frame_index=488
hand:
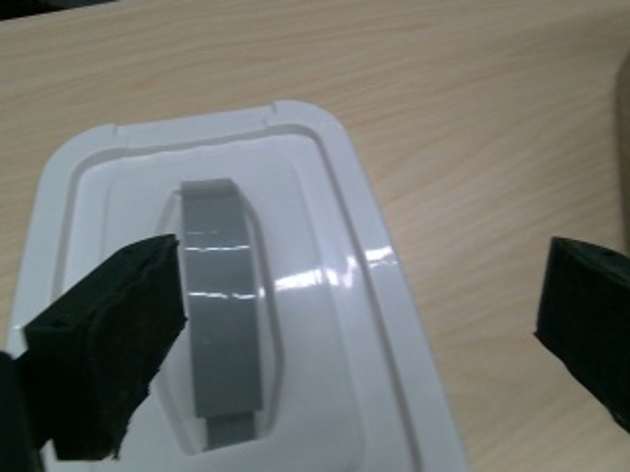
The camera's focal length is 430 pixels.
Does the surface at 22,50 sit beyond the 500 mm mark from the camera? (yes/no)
no
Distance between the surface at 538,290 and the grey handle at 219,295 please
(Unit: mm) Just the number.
153
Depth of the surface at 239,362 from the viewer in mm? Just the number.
150
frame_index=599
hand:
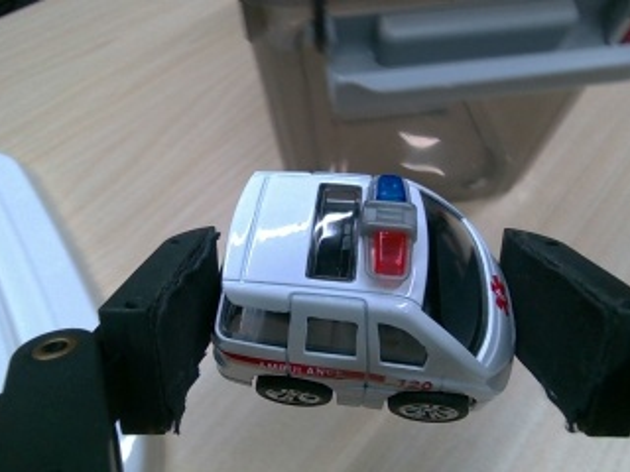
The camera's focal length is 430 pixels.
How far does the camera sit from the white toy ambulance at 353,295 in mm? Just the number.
76
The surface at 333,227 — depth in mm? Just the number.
85
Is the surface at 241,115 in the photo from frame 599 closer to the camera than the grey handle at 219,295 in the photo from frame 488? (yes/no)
no
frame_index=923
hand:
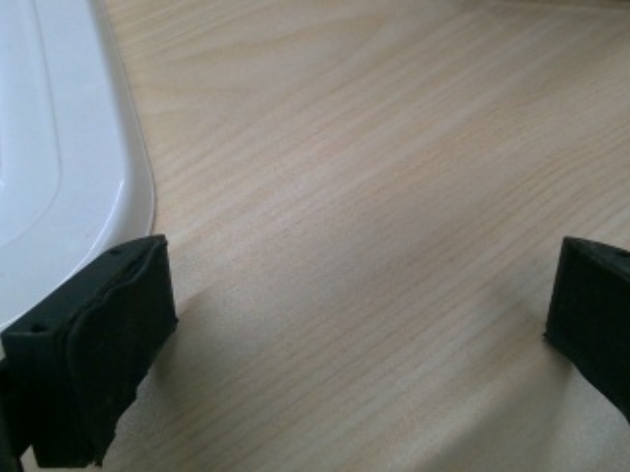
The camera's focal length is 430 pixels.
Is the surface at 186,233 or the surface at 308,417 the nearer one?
surface at 308,417
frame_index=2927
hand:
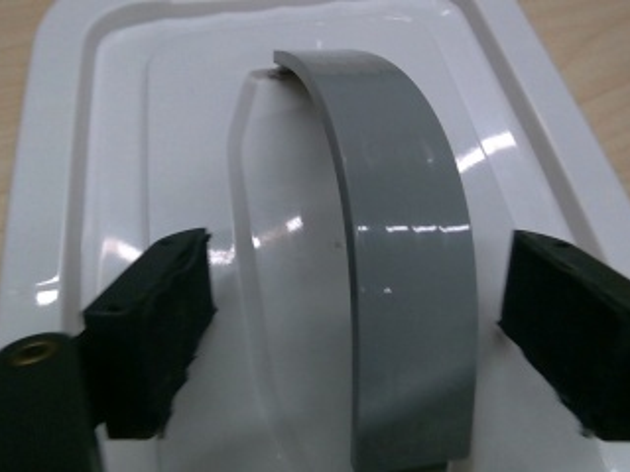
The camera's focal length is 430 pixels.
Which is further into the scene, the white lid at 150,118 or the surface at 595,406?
white lid at 150,118
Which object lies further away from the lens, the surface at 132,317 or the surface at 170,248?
surface at 170,248
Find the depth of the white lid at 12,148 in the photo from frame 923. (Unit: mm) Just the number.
124
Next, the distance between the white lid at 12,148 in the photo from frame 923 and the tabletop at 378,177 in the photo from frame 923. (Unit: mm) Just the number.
106
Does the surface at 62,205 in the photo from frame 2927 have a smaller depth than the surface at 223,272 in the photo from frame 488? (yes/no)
yes
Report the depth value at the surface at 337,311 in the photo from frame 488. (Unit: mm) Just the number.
195
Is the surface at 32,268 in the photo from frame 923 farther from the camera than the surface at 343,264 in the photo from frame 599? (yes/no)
yes
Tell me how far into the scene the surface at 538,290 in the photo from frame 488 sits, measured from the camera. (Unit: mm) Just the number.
206
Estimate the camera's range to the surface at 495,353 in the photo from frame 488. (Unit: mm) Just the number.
190
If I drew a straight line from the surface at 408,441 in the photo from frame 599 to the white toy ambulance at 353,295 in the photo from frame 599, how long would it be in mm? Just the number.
118
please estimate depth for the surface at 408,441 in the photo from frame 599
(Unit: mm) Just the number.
166
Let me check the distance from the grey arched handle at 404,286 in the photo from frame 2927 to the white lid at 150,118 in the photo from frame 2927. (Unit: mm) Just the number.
105
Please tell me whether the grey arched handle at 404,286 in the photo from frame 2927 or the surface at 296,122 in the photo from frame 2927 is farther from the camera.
surface at 296,122 in the photo from frame 2927
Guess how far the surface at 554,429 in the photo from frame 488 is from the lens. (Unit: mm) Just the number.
173
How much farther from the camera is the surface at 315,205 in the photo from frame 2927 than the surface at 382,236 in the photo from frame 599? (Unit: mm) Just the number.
50
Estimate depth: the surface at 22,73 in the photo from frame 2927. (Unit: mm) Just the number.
148
